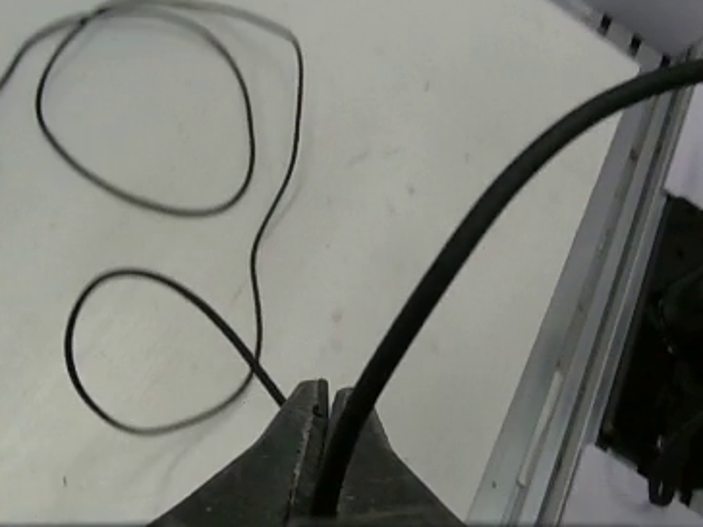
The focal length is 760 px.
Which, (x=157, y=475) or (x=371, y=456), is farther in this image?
(x=157, y=475)

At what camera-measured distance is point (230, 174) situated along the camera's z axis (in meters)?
0.412

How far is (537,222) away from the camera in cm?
47.4

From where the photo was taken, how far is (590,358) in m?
0.456

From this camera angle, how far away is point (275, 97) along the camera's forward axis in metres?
0.446

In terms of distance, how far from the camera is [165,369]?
351 mm

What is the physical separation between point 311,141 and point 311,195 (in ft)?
0.119

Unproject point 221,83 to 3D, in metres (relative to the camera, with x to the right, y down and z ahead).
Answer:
(-0.073, -0.101, 0.437)

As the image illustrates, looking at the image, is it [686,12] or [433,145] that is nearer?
[433,145]

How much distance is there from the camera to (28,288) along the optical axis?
34.7cm

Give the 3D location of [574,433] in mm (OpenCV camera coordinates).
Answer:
(126, 96, 421)

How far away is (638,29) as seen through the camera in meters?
0.641

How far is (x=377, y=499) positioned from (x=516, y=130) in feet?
1.462

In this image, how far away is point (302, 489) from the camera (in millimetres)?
91

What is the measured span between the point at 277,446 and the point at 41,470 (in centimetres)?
24.6

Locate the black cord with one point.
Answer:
(493, 195)

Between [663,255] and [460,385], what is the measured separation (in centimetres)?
18.4

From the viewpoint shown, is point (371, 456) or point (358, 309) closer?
point (371, 456)
